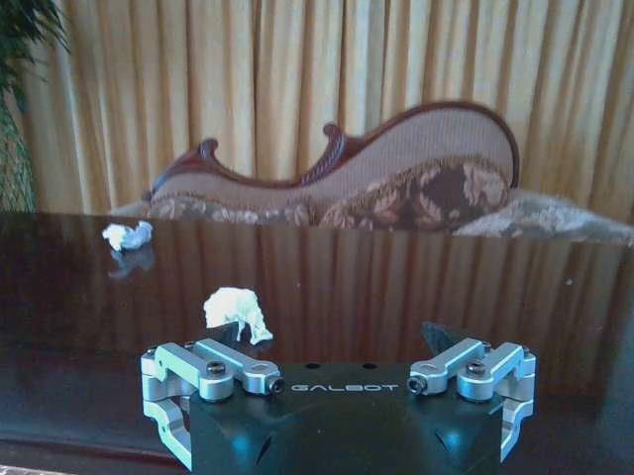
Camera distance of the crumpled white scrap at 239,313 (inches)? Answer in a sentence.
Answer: From the lens, the crumpled white scrap at 239,313 is about 11.2 in away.
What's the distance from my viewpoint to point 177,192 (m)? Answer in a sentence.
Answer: In camera coordinates, point 177,192 has a depth of 1.664 m.
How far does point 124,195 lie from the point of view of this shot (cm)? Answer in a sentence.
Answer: Looking through the camera, point 124,195 is about 245.5 cm away.
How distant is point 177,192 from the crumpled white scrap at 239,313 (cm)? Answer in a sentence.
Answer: Between the crumpled white scrap at 239,313 and point 177,192, the distance is 149.7 cm.
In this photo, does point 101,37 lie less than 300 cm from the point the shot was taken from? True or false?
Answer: true
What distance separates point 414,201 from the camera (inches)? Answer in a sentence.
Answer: Seen from the camera, point 414,201 lies at a depth of 57.5 in.
